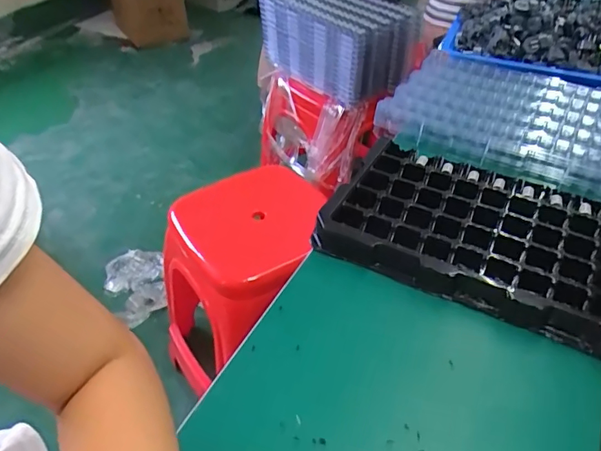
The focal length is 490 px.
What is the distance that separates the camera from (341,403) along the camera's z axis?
397 mm

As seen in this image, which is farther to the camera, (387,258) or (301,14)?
(301,14)

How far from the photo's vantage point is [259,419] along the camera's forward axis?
1.285 ft

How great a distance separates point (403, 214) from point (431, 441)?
238 mm

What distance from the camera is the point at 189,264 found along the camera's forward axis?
2.923 feet

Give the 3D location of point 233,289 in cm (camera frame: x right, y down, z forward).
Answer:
(-11.1, 10.6, 82.6)

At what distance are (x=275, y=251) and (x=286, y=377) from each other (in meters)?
0.466

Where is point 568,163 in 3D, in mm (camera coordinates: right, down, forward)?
(331, -77, 592)

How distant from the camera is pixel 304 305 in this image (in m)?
0.470

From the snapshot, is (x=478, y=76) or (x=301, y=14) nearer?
(x=478, y=76)

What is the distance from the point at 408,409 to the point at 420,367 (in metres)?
0.039

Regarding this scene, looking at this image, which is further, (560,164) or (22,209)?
(560,164)

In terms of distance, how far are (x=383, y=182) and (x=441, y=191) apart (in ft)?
0.222

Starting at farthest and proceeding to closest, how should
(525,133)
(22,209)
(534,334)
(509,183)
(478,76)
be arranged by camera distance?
(478,76)
(525,133)
(509,183)
(534,334)
(22,209)

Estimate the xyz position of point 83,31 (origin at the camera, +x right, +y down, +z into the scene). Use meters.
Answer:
(-1.005, -0.901, 2.361)

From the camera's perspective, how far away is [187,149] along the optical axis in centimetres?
176.2

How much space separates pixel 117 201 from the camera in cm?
164.2

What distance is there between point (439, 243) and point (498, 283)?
0.073 m

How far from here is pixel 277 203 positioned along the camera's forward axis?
926mm

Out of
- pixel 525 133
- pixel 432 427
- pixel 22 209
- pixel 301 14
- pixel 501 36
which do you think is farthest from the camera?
pixel 301 14

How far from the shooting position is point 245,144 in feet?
5.410

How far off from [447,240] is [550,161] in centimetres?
21.0

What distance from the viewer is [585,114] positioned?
2.167 feet
